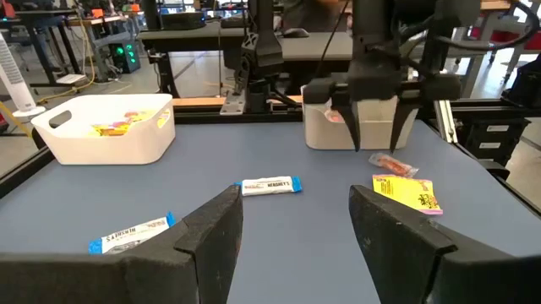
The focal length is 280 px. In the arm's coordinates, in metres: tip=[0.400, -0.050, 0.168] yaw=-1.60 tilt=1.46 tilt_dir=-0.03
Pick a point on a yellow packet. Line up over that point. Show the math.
Yellow packet: pixel (410, 191)
Going straight down, the gripper lands: below the picture
Offset right in the picture ≈ 0.169 m
Offset up in the picture ≈ 0.213 m
Picture right, in the arm's axes = (cos(yaw), sin(yaw)) = (cos(-1.60), sin(-1.60)) = (-0.029, -1.000)
Picture up, in the arm's axes = (-sin(yaw), cos(yaw)) = (1.000, -0.029)
Move = offset right * picture right + offset up * picture up = 0.169 * (-0.029, -1.000) + 0.213 * (1.000, -0.029) = (0.208, -0.175) m
Target = tip + move = (0.400, -0.050) + (0.208, -0.175) = (0.608, -0.225) m
Length of the move = sqrt(0.208^2 + (-0.175)^2) = 0.272 m
Already lined up (within 0.02 m)? 0.272 >= 0.02, so no
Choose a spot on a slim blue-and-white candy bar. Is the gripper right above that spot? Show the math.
Slim blue-and-white candy bar: pixel (282, 184)
Going straight down, the gripper lands: below the picture
Offset right in the picture ≈ 0.001 m
Offset up in the picture ≈ 0.240 m
Picture right, in the arm's axes = (cos(yaw), sin(yaw)) = (cos(-1.60), sin(-1.60)) = (-0.029, -1.000)
Picture up, in the arm's axes = (-sin(yaw), cos(yaw)) = (1.000, -0.029)
Move = offset right * picture right + offset up * picture up = 0.001 * (-0.029, -1.000) + 0.240 * (1.000, -0.029) = (0.240, -0.008) m
Target = tip + move = (0.400, -0.050) + (0.240, -0.008) = (0.640, -0.058) m
Length of the move = sqrt(0.240^2 + (-0.008)^2) = 0.240 m
Lined up (within 0.02 m)? 0.240 >= 0.02, so no
